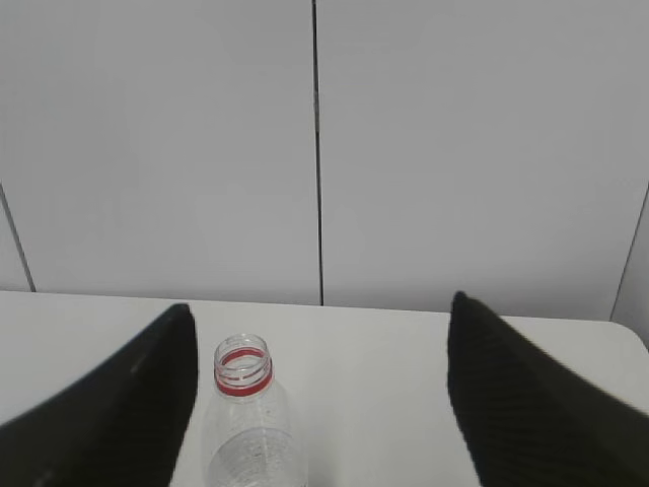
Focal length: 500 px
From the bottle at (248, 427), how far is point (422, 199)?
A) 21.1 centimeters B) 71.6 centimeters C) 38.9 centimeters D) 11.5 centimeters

C)

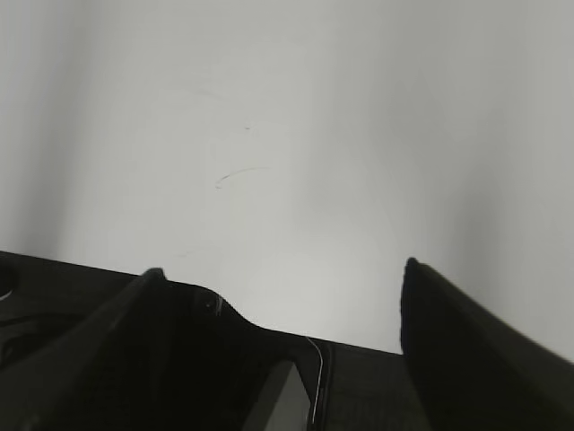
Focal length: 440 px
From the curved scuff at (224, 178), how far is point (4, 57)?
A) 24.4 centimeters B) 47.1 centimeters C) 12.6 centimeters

A)

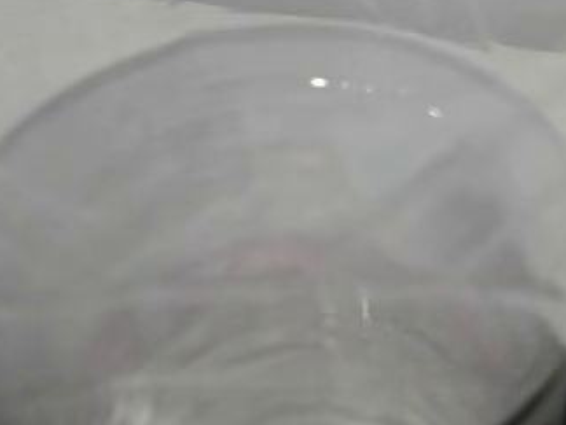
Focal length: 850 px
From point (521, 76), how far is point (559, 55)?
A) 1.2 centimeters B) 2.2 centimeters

B)

